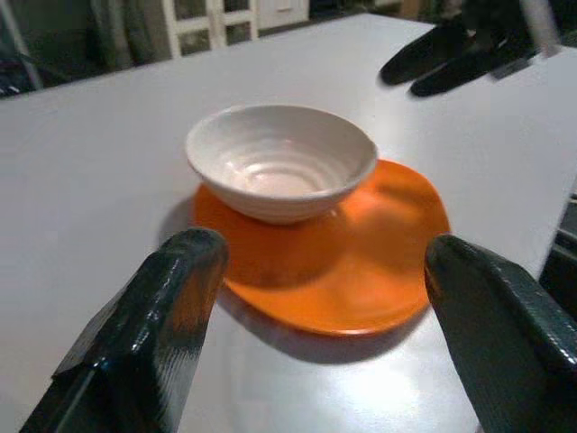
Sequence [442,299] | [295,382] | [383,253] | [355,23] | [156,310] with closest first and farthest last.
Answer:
1. [156,310]
2. [442,299]
3. [295,382]
4. [383,253]
5. [355,23]

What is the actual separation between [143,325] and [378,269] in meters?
0.223

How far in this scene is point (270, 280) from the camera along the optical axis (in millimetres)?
250

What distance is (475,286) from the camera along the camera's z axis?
76 mm

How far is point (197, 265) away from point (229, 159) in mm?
248

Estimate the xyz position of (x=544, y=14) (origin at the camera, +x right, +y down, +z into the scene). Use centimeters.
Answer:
(14.2, -11.4, 20.5)

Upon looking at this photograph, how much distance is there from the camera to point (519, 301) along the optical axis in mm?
65

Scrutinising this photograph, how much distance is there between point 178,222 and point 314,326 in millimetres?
137

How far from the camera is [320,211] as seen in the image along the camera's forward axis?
0.895 feet

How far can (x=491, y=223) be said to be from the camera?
310mm

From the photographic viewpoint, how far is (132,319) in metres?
0.061

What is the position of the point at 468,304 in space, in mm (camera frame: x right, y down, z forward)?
(38, 19, 79)

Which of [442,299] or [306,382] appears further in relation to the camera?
[306,382]

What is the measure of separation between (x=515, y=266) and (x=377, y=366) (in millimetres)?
157

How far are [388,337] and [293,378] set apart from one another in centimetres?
6.3

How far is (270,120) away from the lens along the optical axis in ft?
1.092

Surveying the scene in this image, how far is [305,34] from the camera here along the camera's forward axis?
0.792m

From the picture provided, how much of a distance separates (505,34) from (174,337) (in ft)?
0.827

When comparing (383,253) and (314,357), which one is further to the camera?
(383,253)

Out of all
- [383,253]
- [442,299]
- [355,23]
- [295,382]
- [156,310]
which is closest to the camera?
[156,310]

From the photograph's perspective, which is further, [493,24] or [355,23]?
[355,23]

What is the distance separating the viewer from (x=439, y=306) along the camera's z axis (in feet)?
0.309

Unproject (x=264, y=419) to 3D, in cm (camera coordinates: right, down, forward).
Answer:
(-1.4, 10.3, 18.5)
